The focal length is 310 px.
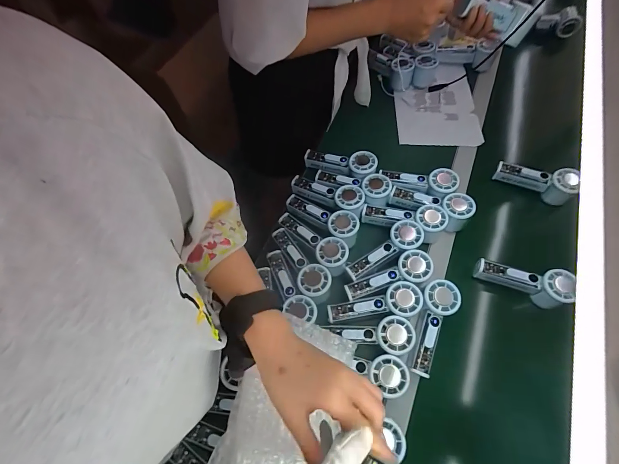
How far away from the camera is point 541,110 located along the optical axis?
3.474 ft

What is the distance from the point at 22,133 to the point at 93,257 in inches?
2.52

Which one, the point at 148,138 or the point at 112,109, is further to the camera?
the point at 148,138

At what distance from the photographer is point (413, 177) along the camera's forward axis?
0.62 m

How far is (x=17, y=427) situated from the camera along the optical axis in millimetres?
137

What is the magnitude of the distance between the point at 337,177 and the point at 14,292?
55.1 centimetres

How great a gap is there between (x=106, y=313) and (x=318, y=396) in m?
0.18

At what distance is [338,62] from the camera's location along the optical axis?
0.56 meters

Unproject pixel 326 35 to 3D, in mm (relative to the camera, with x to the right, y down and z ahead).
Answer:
(27, -321, 502)

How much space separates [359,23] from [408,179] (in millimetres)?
292

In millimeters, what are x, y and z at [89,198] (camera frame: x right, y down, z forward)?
(-113, -17, 158)

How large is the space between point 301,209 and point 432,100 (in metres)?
0.45

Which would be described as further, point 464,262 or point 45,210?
point 464,262

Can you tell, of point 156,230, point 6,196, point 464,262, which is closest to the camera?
point 6,196

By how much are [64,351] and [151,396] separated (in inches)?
2.38

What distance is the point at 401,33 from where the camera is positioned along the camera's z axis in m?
0.52

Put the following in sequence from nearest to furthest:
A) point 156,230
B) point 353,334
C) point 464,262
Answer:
point 156,230, point 353,334, point 464,262

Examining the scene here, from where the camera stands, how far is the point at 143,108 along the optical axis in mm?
201

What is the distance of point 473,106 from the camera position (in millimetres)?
750

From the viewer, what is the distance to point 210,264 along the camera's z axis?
333mm

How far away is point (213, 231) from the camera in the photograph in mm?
334

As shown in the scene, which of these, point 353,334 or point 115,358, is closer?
point 115,358

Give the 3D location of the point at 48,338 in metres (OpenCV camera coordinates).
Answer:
(-0.123, 0.050, 0.145)
